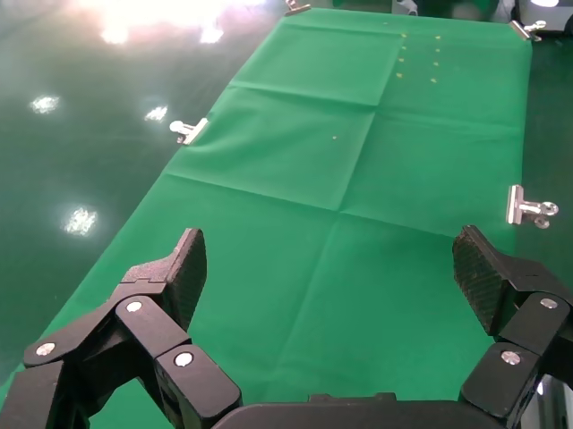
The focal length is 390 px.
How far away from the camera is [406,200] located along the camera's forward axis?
62.8 cm

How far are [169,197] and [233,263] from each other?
179mm

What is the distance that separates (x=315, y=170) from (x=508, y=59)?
0.528 meters

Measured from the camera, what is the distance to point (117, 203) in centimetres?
70.0

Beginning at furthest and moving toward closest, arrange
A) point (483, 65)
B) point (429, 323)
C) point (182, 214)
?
point (483, 65) > point (182, 214) > point (429, 323)

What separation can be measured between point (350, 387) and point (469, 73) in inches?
27.06

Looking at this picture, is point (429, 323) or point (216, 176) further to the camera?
point (216, 176)

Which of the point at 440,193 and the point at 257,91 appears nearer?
the point at 440,193

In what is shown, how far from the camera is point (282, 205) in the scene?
0.644m

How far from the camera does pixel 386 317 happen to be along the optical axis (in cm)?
51.8

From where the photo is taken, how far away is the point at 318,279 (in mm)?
559

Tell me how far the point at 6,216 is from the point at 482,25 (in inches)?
42.93

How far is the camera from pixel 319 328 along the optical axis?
0.518m

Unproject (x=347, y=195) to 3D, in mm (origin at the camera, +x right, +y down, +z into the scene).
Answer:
(102, -32, 643)

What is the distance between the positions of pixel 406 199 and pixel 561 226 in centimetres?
30.2

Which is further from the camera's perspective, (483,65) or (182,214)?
(483,65)

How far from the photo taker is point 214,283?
0.569 metres

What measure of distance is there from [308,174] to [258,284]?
0.221 metres

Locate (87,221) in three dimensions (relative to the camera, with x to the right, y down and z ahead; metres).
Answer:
(-0.340, 0.012, 0.679)

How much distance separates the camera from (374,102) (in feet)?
2.551

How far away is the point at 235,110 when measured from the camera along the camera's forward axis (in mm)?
793

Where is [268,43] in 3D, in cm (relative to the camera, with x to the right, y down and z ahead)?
(-4.3, -40.7, 93.1)

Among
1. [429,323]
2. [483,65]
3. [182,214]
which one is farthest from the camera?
[483,65]
